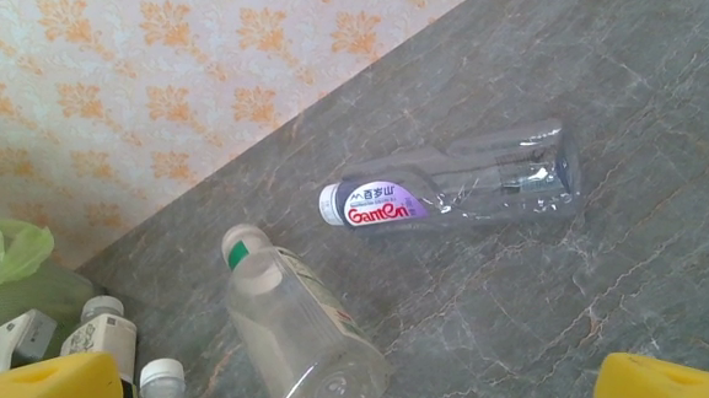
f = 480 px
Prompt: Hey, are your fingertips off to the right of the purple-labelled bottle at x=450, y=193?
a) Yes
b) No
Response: b

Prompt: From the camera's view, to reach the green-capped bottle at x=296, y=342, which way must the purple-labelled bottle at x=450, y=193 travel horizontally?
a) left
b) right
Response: a

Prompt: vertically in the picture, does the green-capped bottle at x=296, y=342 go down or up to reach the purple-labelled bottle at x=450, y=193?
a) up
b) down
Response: a

